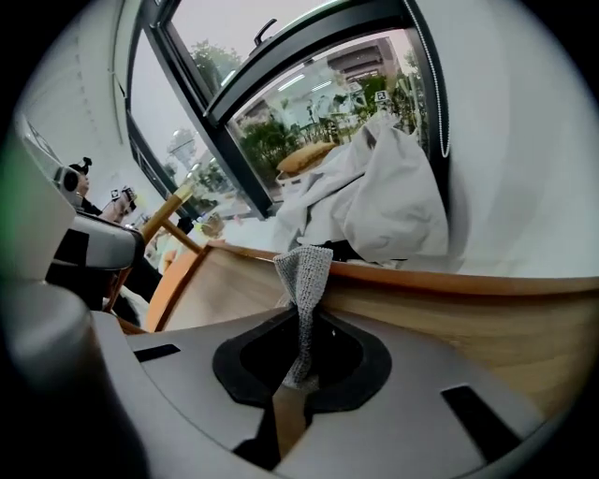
Tell me which of the small grey knitted cloth at (303, 273) and the spot at (304, 229) sits nearer to the lens.
A. the small grey knitted cloth at (303, 273)
B. the spot at (304, 229)
A

Who's farther from the camera here, the spot at (253, 290) or the spot at (184, 191)?
A. the spot at (253, 290)
B. the spot at (184, 191)
B

Determine whether the spot at (429, 185) or the spot at (183, 227) is closer to the camera.
A. the spot at (429, 185)
B. the spot at (183, 227)
A

The spot at (343, 294) is how far from the camera?
A. 4 inches
B. 7 inches
C. 3 inches
A

Please determine how far apart the spot at (429, 185) and the small grey knitted cloth at (303, 273) are.
A. 6 inches
B. 9 inches
B

